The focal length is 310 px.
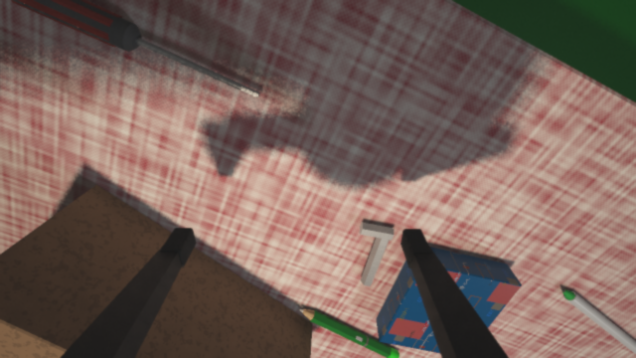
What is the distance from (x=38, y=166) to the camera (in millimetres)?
207

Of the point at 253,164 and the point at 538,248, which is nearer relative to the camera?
the point at 253,164

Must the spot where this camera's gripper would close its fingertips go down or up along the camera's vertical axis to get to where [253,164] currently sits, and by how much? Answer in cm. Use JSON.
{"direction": "up", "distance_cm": 3.9}

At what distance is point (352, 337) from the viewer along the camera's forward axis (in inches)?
10.44

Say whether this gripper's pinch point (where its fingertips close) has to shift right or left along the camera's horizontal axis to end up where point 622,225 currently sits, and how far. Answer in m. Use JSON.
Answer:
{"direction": "right", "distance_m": 0.220}

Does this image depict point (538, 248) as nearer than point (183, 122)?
No

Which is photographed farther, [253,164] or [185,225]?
[185,225]

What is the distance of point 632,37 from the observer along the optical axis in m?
0.726

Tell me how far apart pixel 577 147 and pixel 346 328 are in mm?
214

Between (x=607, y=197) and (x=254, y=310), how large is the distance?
0.844 feet

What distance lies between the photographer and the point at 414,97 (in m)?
0.176

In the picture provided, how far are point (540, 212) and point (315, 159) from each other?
0.519ft

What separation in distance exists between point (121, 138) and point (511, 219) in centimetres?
26.5

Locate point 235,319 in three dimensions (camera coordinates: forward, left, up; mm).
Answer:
(219, 58, -100)

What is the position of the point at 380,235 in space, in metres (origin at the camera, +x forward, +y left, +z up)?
(0.213, -0.044, -0.039)

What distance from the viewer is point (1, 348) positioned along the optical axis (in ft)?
0.472

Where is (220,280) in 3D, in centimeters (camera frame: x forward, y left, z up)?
(23.2, 7.4, -7.6)

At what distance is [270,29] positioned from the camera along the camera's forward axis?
0.163 meters

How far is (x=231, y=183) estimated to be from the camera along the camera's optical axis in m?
0.208

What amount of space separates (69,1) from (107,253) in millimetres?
136

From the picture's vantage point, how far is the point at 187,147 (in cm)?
19.6

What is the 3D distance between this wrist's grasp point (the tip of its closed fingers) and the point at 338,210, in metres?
0.063

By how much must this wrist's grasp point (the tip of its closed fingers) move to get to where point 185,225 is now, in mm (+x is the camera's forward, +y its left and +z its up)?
(69, 88, -5)

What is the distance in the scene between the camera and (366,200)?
210 mm

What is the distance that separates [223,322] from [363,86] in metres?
0.179
